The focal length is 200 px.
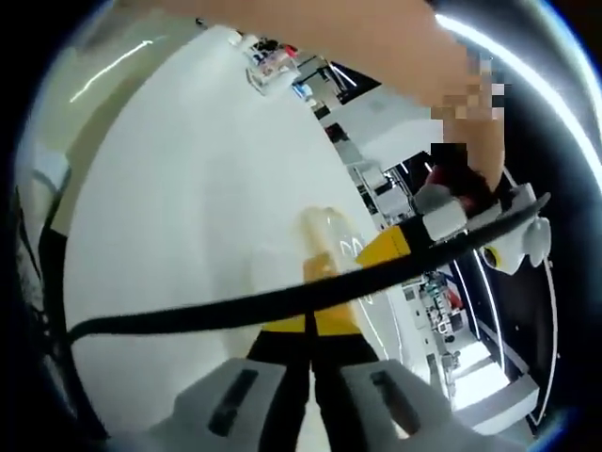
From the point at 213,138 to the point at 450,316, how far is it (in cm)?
540.0

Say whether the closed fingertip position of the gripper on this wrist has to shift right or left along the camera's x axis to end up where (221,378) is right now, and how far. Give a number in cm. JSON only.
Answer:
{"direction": "left", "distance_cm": 4.1}

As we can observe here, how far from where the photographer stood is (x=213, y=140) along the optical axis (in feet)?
0.70

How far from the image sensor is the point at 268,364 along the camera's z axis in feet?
0.19

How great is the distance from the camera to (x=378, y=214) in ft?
8.49

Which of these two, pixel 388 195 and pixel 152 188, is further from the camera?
pixel 388 195

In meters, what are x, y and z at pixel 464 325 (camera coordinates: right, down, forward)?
(3.775, 2.440, 3.366)

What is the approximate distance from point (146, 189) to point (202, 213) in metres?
0.06

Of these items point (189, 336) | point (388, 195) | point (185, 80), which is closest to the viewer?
point (189, 336)

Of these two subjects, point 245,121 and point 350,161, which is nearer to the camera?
point 245,121

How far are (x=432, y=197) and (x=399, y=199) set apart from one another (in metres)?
2.67

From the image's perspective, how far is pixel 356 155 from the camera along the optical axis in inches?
72.66

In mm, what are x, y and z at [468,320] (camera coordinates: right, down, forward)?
(3897, 2326, 3342)

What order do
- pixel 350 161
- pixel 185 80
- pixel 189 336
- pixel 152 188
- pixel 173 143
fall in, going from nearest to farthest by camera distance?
pixel 189 336 < pixel 152 188 < pixel 173 143 < pixel 185 80 < pixel 350 161

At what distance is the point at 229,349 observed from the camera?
0.379 ft

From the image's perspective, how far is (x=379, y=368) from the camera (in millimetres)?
53

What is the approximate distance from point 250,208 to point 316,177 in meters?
0.34

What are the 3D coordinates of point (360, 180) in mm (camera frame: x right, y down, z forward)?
(821, -791, 3216)

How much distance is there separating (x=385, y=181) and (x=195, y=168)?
9.943 feet

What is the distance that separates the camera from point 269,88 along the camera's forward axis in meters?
0.56

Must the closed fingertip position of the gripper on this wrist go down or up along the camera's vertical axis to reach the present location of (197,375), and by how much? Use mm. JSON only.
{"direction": "down", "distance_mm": 40}

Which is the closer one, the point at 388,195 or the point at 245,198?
the point at 245,198

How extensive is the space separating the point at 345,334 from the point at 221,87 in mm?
448

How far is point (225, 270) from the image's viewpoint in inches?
6.02

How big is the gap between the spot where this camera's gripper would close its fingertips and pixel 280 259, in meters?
0.11

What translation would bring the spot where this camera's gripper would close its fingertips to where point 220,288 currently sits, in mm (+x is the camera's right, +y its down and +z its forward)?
(-84, -7, 12)

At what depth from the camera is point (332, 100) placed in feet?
11.40
